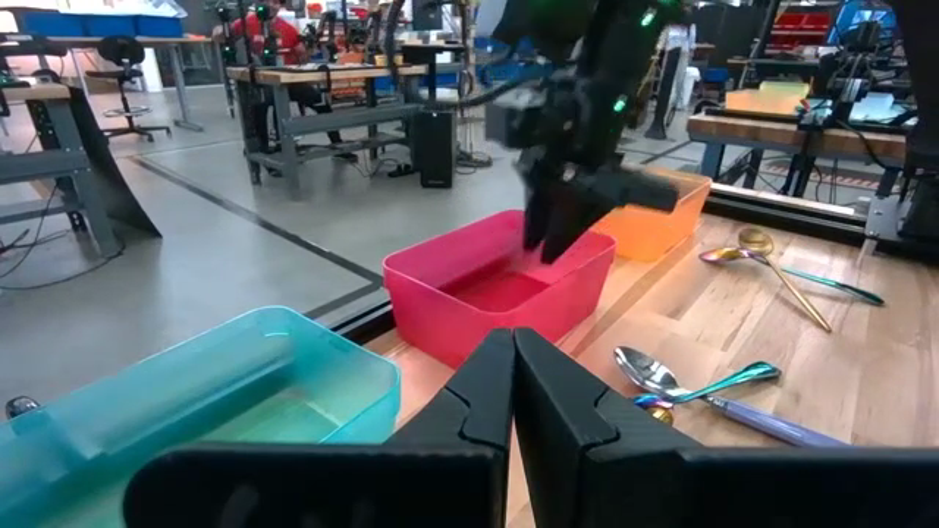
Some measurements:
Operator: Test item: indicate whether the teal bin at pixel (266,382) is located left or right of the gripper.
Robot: Left
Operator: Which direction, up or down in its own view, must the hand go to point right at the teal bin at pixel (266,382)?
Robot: Down
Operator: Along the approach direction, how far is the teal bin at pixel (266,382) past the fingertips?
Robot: Roughly 169 mm
